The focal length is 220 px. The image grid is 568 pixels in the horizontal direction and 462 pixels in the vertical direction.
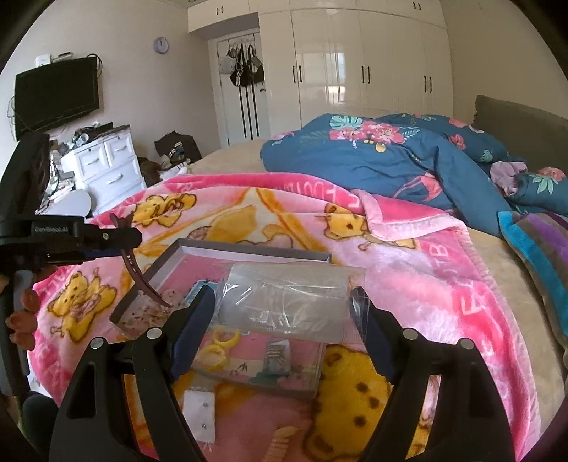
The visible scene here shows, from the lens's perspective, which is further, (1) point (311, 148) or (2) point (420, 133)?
(1) point (311, 148)

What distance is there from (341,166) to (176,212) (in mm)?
476

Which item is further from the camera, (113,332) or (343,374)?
(113,332)

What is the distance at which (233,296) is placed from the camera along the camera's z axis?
0.120 meters

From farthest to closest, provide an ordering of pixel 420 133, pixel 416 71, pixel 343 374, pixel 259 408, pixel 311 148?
pixel 416 71, pixel 311 148, pixel 420 133, pixel 343 374, pixel 259 408

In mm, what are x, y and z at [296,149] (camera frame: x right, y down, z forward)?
(43, -261, 644)

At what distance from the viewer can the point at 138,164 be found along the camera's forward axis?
53.74 inches

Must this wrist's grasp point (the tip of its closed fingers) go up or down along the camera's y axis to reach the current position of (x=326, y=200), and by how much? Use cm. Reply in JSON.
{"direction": "up", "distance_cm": 11.6}

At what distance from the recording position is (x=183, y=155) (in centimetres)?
197.5

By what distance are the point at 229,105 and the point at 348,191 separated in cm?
322.4

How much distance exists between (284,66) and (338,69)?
632mm

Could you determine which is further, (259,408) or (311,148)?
(311,148)

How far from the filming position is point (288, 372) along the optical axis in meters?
0.208

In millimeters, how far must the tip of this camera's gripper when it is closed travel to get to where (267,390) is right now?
142

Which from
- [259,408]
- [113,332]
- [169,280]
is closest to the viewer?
[259,408]

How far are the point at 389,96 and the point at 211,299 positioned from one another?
2.774 m

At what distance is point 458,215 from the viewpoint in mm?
452

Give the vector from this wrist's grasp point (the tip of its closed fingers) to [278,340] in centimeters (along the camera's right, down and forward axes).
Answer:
(-0.6, 9.4, 11.3)

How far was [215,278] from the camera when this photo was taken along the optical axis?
363mm

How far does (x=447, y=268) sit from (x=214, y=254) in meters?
0.452

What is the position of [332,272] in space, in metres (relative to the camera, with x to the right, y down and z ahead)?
(0.025, 0.020, 0.107)

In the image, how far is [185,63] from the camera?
1.977 meters

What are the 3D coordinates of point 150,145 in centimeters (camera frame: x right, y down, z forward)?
(-138.4, -91.8, 184.1)

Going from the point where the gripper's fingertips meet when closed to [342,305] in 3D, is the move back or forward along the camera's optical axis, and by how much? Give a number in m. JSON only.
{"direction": "back", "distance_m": 0.034}

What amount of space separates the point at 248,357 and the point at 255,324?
0.561 feet

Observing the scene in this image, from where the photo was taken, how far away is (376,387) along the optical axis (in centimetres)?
18.5

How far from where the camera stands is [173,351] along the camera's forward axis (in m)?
0.061
